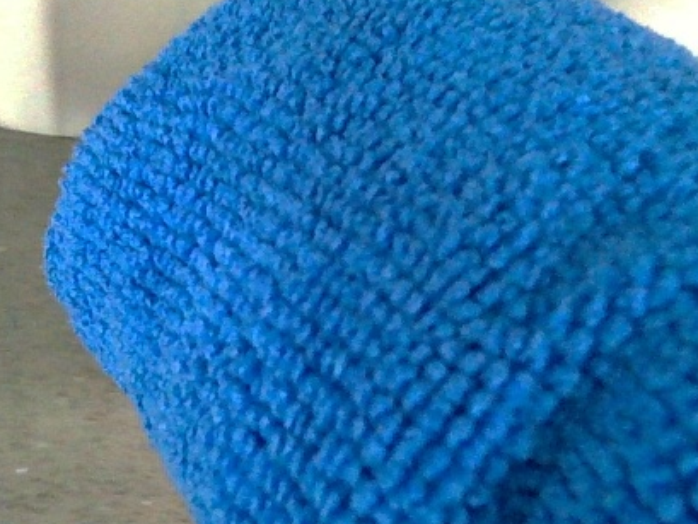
| distant one of the surface at (84, 410), the surface at (227, 135) | the surface at (84, 410) |
| estimated 3D distance, the surface at (48, 94) to the surface at (579, 316) | 0.378 m |
| the surface at (205, 103) depth (from camera) | 0.089 m |
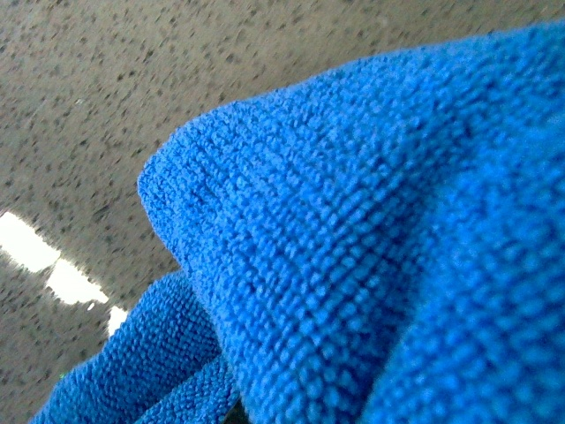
| distant one of the surface at (85, 113), the surface at (156, 359) | the surface at (85, 113) |
| estimated 3D distance, the surface at (85, 102) to the surface at (156, 359) | 0.096 m |
| the surface at (340, 252) depth (from camera) | 0.052 m |
